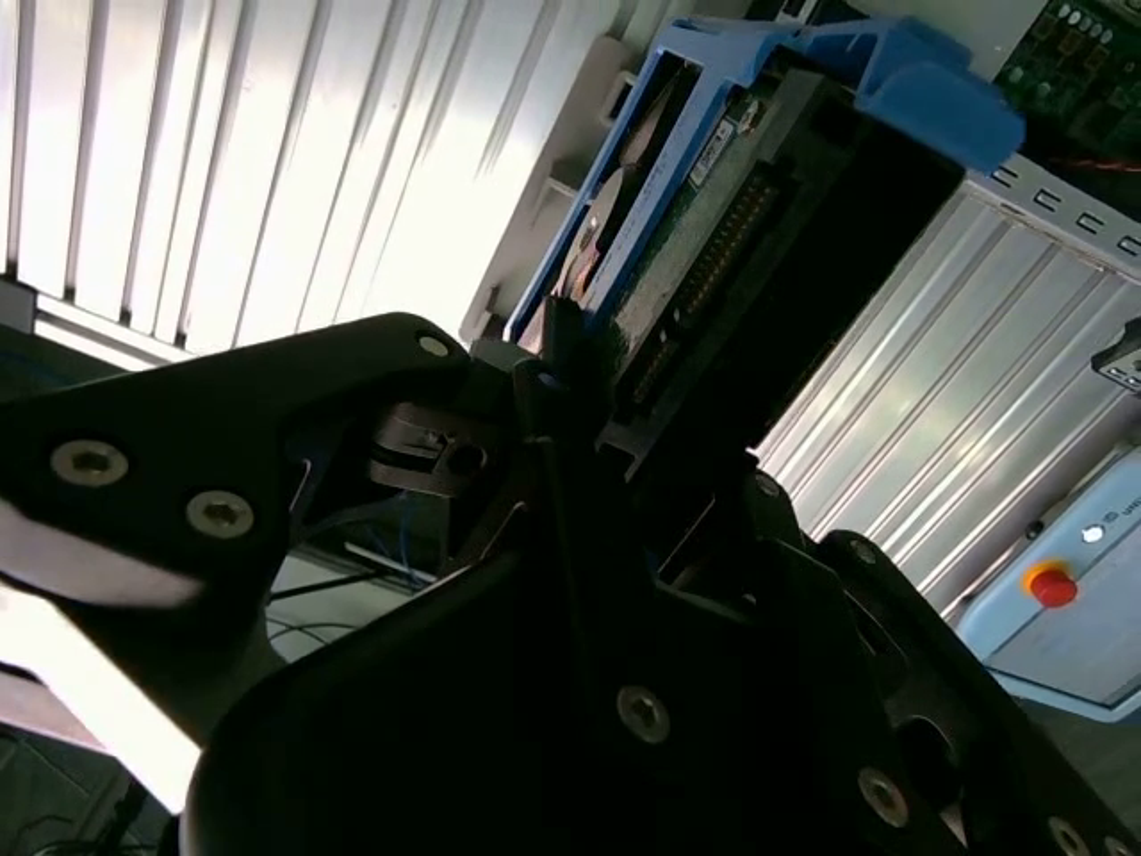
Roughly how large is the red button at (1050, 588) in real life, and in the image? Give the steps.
Physical size: about 3.6 cm
Opposite edges: (1050, 560), (1050, 607)
Apparent size = 607 - 560 = 47 px
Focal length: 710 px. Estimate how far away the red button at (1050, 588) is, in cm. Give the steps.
Distance = focal length * physical size / apparent size = 710 * 3.6 / 47 = 54.4 cm
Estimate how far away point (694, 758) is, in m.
0.068
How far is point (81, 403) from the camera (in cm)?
7.4
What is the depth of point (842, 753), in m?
0.073
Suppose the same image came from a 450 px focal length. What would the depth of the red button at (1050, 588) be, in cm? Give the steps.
Distance = focal length * physical size / apparent size = 450 * 3.6 / 47 = 34.5 cm
